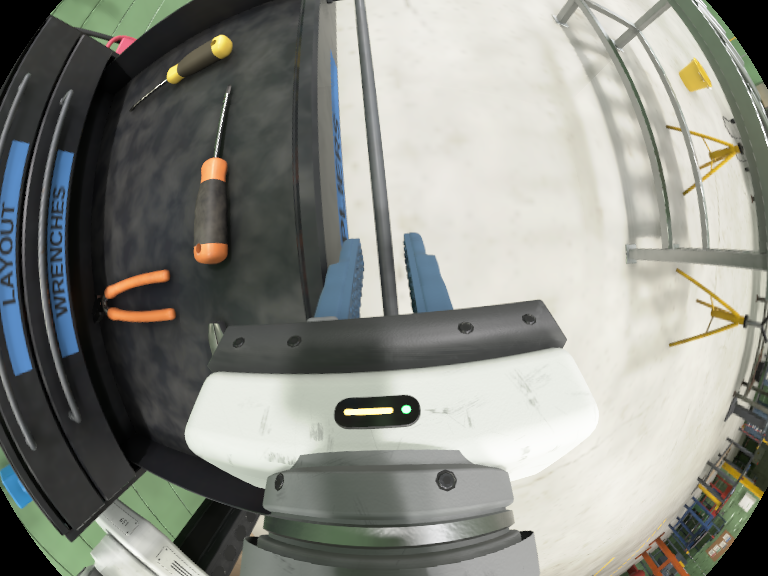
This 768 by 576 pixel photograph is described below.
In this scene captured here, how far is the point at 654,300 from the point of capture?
830 mm

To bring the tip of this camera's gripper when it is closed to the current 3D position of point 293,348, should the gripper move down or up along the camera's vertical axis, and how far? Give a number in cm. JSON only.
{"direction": "down", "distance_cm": 4.2}

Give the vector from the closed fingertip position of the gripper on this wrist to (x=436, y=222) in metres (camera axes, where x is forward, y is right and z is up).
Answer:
(0.688, 0.178, 0.197)

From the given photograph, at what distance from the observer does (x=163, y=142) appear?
0.207 metres

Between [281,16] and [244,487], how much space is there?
59.2 centimetres

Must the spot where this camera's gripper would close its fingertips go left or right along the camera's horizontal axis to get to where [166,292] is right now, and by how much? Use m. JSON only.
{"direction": "left", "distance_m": 0.251}

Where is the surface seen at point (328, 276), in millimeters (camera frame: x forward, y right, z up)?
(124, -27, 6)

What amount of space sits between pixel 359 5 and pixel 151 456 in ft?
2.050

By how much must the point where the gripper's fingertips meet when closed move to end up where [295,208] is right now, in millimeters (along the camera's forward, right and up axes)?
(-16, -53, 24)

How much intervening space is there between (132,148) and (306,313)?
1.264 feet

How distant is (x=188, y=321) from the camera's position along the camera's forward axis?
0.230 metres

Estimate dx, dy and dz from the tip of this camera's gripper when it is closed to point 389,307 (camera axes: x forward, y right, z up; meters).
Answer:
(0.001, 0.004, -0.036)

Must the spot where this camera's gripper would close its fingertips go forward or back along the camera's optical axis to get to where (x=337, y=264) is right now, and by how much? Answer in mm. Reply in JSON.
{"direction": "back", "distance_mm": 30}

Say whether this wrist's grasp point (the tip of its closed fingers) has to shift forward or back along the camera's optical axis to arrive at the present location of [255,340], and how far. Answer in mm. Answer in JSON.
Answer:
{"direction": "back", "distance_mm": 87}

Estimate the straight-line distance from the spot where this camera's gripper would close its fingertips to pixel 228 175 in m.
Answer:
0.183

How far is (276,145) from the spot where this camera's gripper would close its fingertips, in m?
0.155

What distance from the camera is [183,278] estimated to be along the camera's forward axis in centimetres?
22.5

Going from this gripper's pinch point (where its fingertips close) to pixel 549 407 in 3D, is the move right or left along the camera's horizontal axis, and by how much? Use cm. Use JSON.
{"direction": "right", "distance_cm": 3.8}

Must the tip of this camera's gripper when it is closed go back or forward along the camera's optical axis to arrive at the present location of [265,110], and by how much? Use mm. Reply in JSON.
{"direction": "forward", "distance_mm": 38}

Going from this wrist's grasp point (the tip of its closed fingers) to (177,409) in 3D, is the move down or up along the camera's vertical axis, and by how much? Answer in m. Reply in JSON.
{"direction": "down", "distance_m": 0.189}
